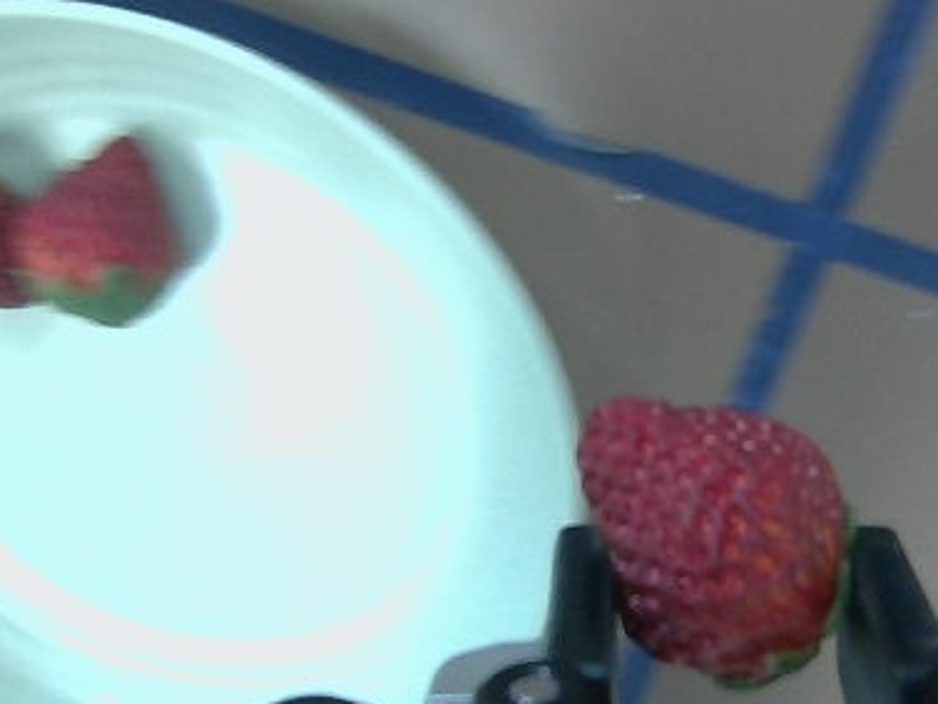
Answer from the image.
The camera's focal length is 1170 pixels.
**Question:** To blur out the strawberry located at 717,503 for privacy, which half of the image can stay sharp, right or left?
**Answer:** Left

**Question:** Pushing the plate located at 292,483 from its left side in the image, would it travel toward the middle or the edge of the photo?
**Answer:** The middle

